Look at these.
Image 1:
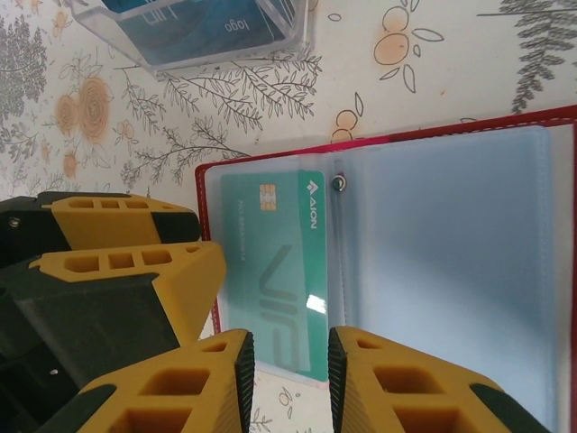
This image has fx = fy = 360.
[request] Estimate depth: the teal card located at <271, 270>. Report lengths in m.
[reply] 0.157 metres
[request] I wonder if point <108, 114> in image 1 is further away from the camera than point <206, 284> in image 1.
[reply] yep
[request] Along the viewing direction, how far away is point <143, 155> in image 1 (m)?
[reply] 0.221 metres
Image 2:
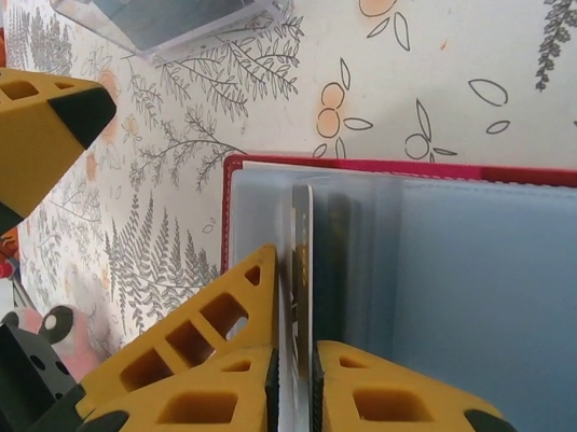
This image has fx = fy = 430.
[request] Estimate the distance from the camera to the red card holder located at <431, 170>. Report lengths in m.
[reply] 0.104 metres
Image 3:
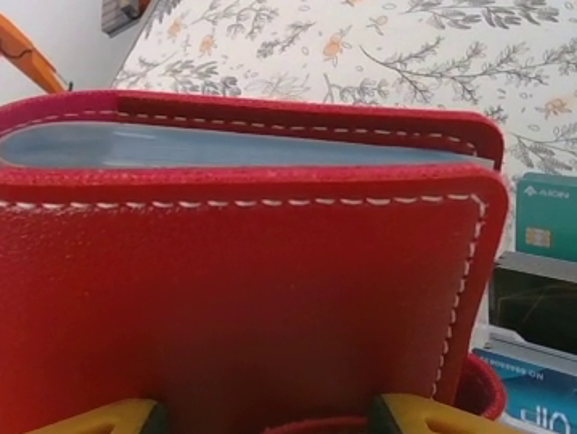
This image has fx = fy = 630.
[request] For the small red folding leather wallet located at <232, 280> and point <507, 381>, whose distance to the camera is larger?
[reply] point <507, 381>
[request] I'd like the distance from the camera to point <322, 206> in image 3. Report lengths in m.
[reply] 0.074 metres
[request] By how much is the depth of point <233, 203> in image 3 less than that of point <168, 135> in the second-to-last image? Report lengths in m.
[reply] 0.136 metres
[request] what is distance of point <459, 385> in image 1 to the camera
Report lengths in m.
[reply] 0.062 metres
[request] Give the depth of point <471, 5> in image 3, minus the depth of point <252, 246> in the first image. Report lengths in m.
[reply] 0.266 metres
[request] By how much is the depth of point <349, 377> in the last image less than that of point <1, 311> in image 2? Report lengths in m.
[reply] 0.570 metres
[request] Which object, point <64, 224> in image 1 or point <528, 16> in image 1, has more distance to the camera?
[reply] point <64, 224> in image 1
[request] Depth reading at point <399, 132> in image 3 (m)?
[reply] 0.090 metres
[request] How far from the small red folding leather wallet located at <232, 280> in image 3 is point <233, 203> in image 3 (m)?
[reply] 0.011 metres
